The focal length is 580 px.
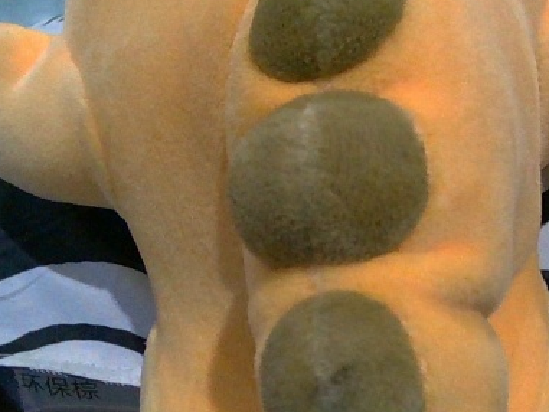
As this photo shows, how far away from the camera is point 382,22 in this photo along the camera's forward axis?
0.206ft

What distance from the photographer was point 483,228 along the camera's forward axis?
2.52 inches

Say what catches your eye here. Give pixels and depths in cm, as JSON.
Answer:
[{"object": "orange-yellow plush toy", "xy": [332, 175], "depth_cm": 5.9}]

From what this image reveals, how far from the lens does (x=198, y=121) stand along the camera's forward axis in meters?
0.094

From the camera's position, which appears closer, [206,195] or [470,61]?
[470,61]

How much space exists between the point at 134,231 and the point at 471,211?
2.71 inches

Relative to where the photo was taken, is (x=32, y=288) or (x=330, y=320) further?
(x=32, y=288)

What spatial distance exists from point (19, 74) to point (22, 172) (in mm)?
22

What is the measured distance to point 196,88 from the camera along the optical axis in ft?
0.304

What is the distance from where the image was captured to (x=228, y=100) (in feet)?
0.240

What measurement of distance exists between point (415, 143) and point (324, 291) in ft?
0.062

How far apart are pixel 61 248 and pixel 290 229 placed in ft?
0.413

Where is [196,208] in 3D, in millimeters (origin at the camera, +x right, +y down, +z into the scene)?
(-13, 0, 99)

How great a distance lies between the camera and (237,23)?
0.087m

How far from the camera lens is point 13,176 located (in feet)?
0.446

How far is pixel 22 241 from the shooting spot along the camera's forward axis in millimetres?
171

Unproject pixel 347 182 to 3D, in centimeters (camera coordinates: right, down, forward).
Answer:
(0.8, -0.2, 5.9)

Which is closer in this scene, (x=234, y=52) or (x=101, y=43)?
(x=234, y=52)
